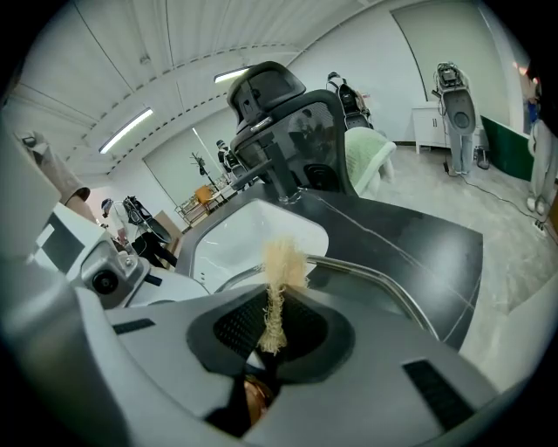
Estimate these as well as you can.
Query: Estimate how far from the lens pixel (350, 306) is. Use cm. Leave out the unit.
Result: 6.7
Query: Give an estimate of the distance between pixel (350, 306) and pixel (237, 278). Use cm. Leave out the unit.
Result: 18.7
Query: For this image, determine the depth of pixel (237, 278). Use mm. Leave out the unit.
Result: 208
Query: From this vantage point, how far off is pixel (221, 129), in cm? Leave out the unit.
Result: 327.4
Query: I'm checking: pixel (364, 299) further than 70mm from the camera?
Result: Yes
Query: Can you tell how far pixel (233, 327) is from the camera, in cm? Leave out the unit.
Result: 6.5
